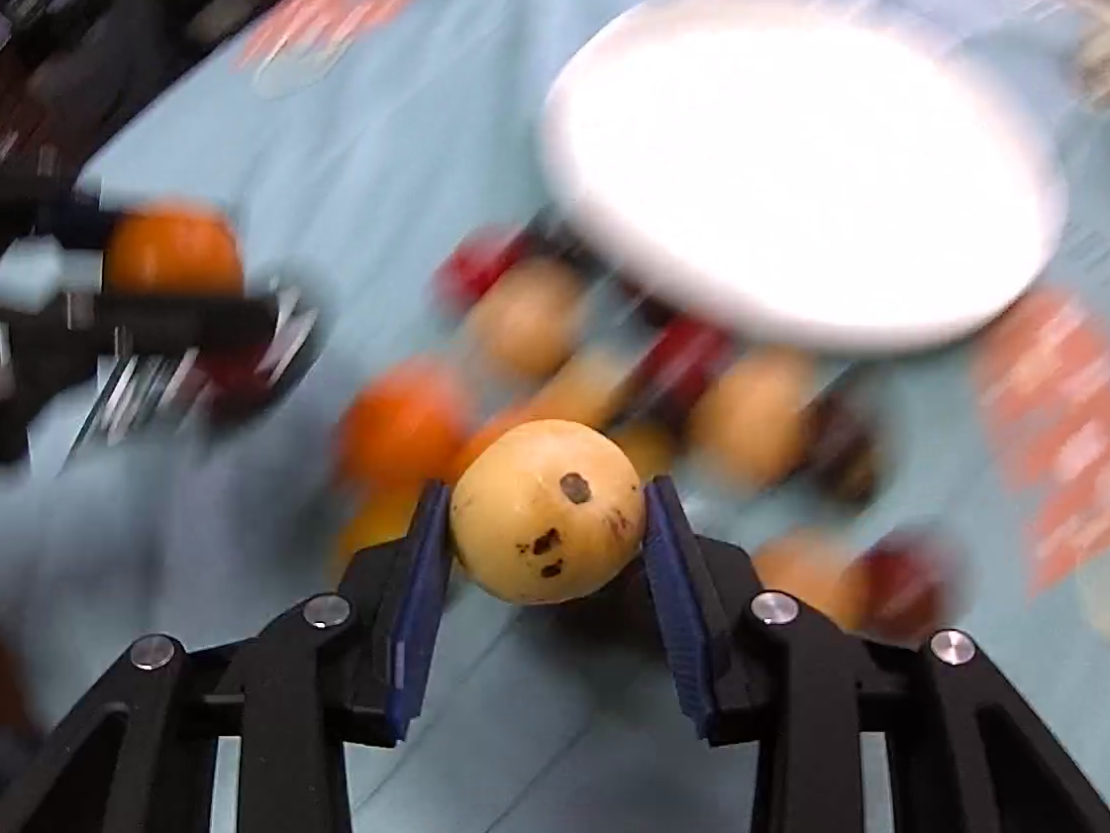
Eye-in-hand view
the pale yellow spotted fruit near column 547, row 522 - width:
4 cm.
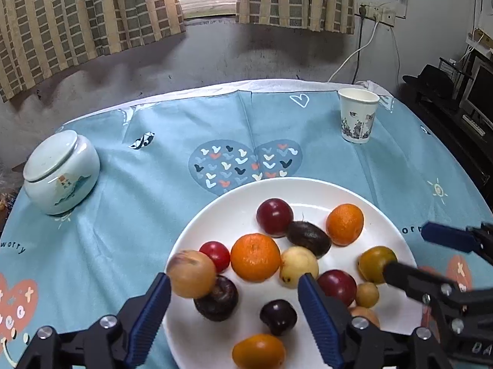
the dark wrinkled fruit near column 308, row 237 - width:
2 cm.
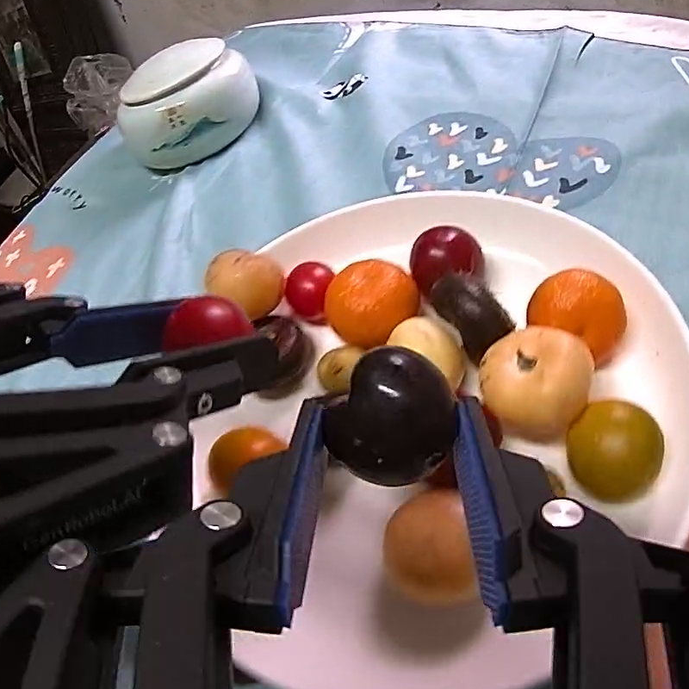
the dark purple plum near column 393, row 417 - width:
3 cm.
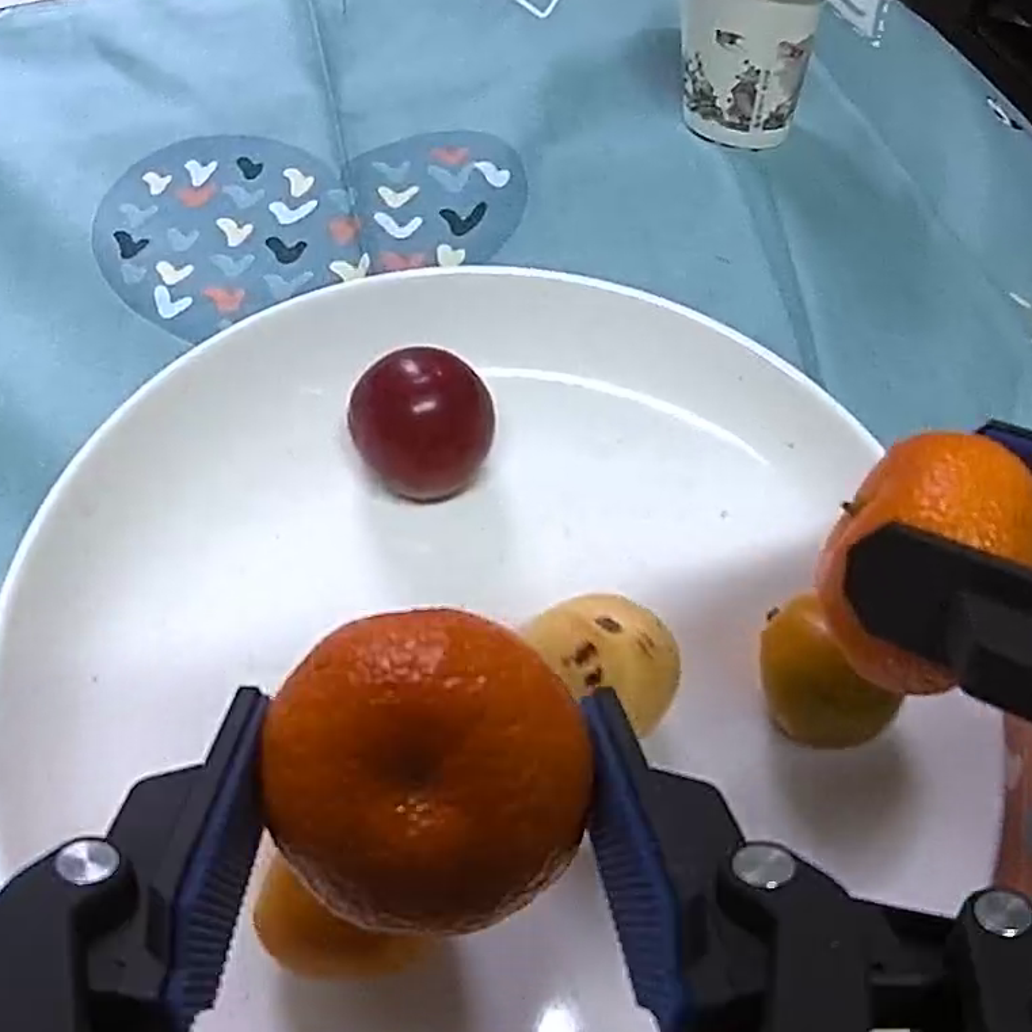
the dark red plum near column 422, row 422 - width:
4 cm.
